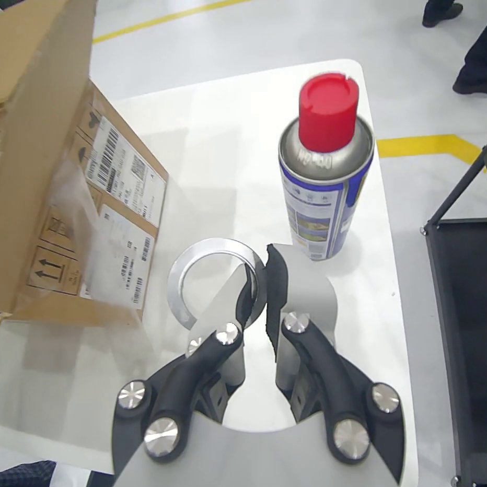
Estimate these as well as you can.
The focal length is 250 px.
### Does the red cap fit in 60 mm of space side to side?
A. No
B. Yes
B

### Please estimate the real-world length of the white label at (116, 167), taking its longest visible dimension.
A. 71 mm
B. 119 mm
B

